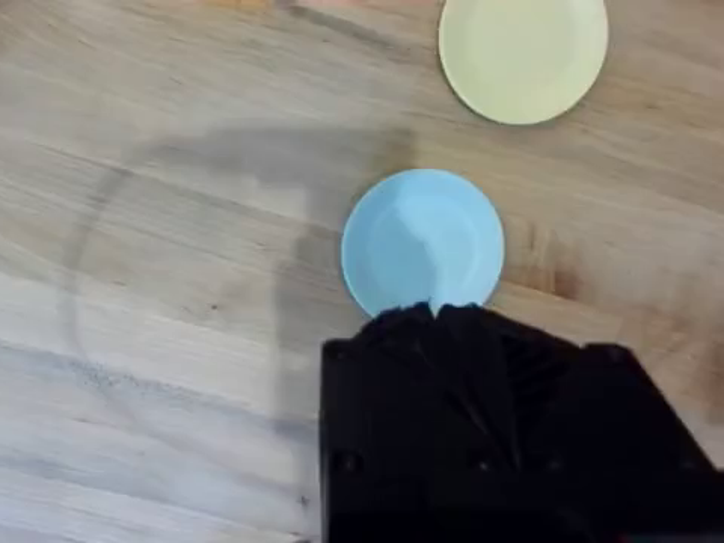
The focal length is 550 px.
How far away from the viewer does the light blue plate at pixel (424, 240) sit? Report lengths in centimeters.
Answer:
39.5
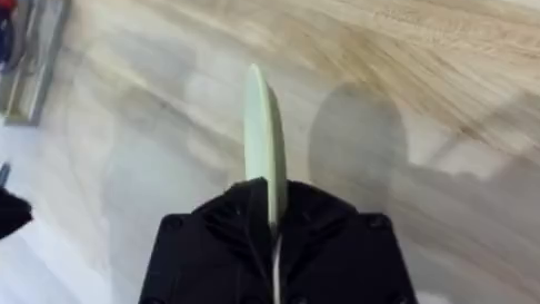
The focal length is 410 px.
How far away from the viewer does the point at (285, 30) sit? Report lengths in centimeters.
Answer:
36.4
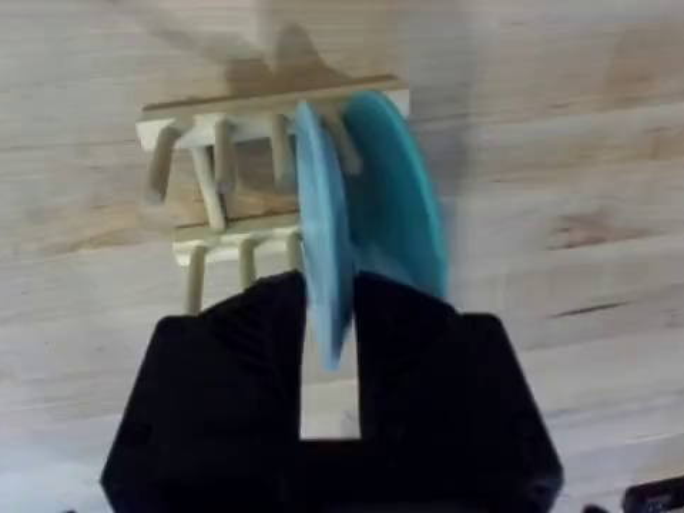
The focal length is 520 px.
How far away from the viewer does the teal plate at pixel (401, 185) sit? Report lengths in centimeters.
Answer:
19.7
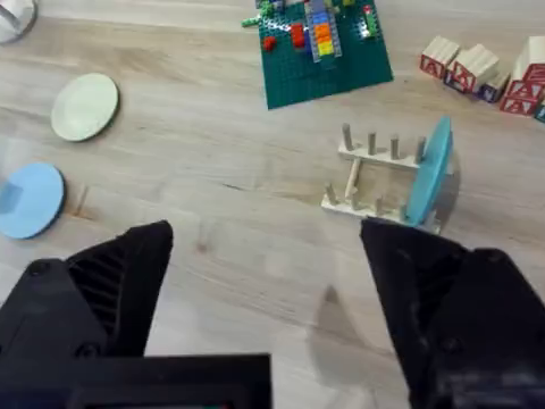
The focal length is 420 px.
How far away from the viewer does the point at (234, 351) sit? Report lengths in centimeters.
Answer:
45.5
